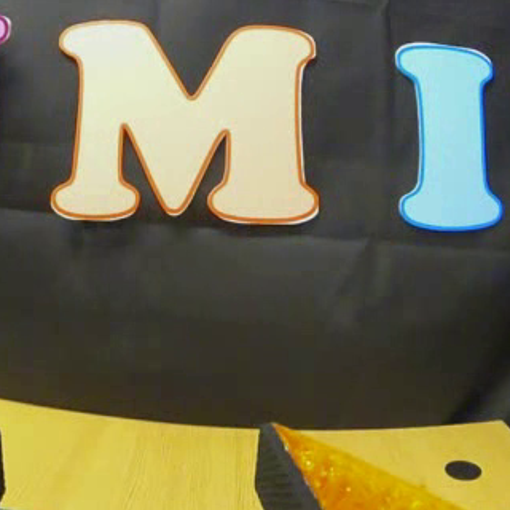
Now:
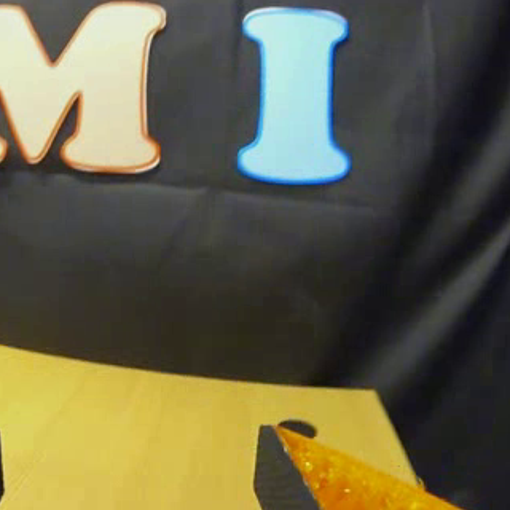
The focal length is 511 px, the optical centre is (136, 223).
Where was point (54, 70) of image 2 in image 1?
[194, 104]
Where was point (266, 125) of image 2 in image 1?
[427, 170]
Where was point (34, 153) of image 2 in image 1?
[174, 204]
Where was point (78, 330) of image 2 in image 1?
[225, 398]
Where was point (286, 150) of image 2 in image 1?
[446, 197]
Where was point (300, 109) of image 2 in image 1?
[457, 152]
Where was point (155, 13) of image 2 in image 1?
[304, 41]
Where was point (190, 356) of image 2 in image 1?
[342, 413]
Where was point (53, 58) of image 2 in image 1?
[191, 88]
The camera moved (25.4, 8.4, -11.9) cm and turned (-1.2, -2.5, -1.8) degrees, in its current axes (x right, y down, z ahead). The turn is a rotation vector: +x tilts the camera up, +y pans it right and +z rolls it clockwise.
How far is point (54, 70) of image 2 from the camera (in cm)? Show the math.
Same point in image 1: (194, 104)
Lens distortion: too large to triangulate
Depth by eye ≈ 81.1 cm
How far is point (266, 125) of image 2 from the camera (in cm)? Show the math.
Same point in image 1: (427, 170)
Lens distortion: too large to triangulate
Depth by eye ≈ 76.3 cm
